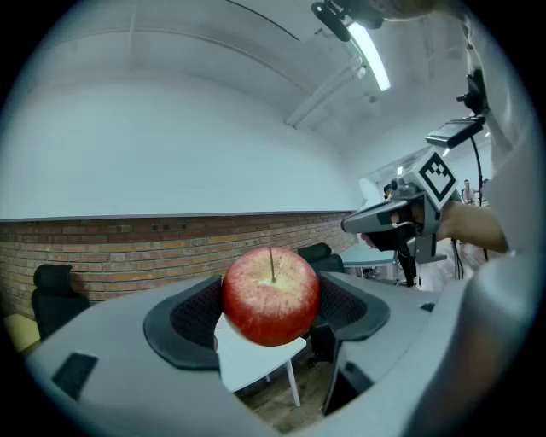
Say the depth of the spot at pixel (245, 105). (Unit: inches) 45.8 inches
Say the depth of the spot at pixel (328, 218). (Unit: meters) 1.870 meters
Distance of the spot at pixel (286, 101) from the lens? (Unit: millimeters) 1457 millimeters
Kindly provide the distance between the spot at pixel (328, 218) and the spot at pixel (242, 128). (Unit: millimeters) 1638 millimeters
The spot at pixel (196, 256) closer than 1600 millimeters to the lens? yes
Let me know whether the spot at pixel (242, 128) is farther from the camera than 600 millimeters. yes
